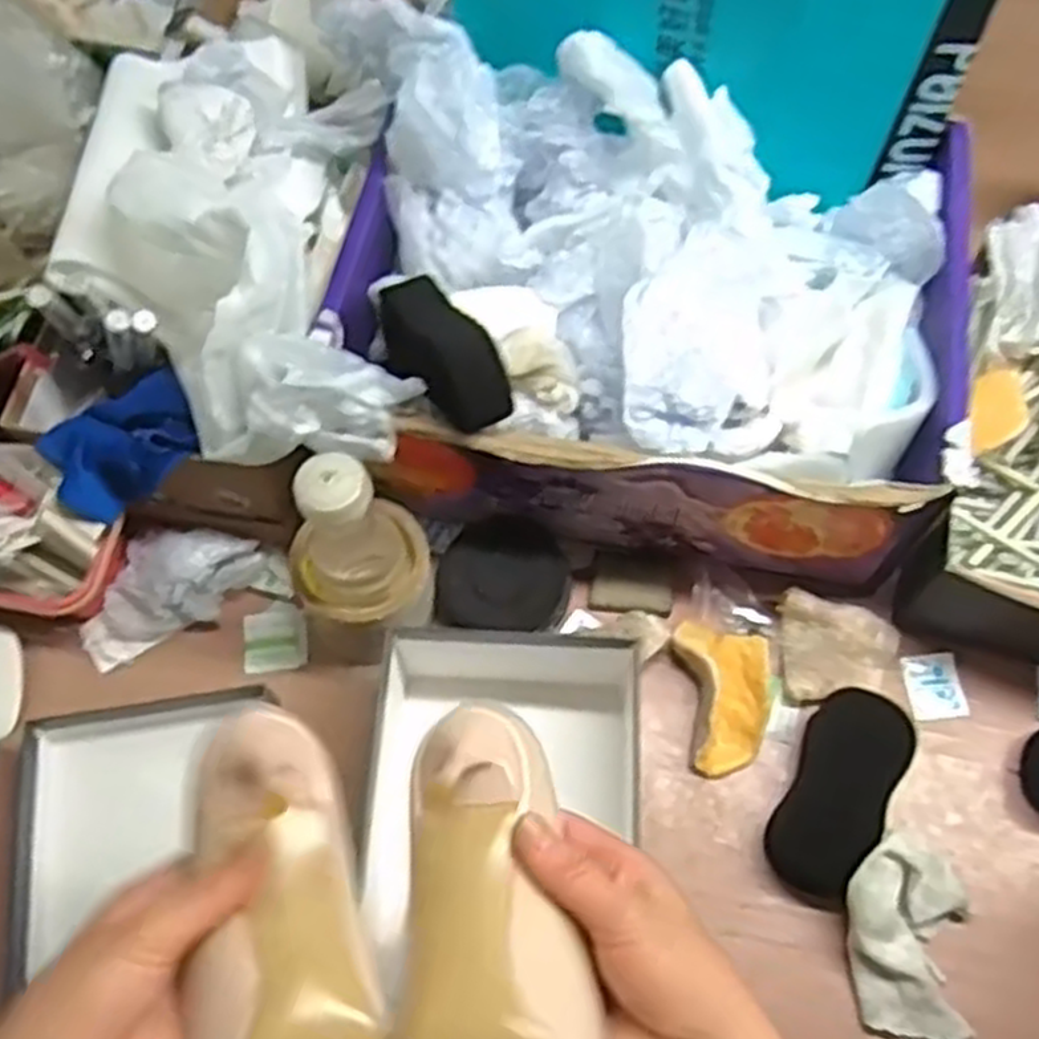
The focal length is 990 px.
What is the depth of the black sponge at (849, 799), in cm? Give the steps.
Endpoints: (878, 693), (798, 897)
Real span ≈ 13.9 cm
Apparent span = √((878 − 798)² + (897 − 693)²) = 219 px
Depth = focal length × real span ÷ apparent span = 990 × 13.9 ÷ 219 = 62.8 cm
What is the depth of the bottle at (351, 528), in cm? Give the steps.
Endpoints: (344, 453), (344, 624)
Real span ≈ 10.4 cm
Apparent span = 624 − 453 = 171 px
Depth = focal length × real span ÷ apparent span = 990 × 10.4 ÷ 171 = 60.2 cm
